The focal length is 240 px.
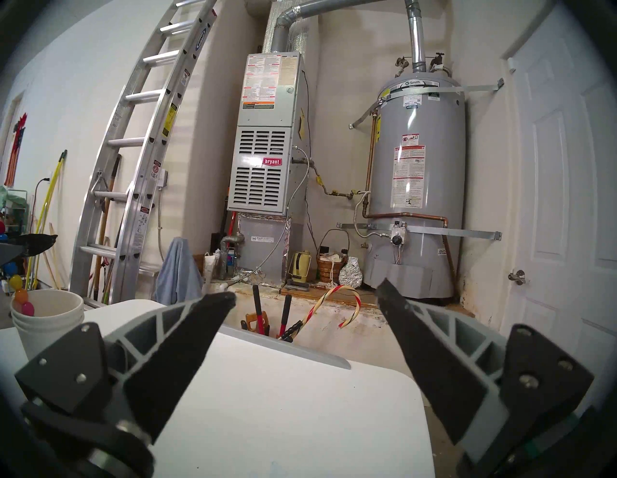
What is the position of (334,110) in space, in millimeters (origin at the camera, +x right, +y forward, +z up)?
(269, 2042, 1105)

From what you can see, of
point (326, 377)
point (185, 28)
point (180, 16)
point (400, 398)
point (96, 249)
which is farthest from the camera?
point (180, 16)

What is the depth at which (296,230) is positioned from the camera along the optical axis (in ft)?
5.582

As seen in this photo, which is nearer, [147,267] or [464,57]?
[147,267]

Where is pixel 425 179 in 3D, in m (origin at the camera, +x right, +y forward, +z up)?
(0.714, 1.344, 0.322)

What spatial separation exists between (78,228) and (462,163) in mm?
2279

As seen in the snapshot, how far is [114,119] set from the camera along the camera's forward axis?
1.170 metres

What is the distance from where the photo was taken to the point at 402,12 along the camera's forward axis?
1.944 meters

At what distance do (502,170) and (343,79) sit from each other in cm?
159.1

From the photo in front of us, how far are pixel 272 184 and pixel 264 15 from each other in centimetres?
177.9

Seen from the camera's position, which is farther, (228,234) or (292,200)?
(228,234)

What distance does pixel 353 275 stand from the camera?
159.4 cm

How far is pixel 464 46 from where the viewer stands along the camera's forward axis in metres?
1.456

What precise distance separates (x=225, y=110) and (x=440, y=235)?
68.77 inches

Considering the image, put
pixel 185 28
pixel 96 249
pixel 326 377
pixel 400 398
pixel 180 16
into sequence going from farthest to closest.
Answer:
pixel 180 16, pixel 185 28, pixel 96 249, pixel 326 377, pixel 400 398

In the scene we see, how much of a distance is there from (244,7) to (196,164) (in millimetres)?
1520

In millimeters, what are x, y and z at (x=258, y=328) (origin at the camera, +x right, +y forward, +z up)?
(-241, 1194, -490)

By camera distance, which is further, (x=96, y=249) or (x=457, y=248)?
(x=457, y=248)

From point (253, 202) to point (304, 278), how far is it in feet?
1.975

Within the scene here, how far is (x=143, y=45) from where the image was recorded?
1.475 m

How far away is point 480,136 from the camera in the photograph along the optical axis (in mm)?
1321

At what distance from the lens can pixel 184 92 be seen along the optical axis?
1258 mm

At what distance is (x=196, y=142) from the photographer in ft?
4.740
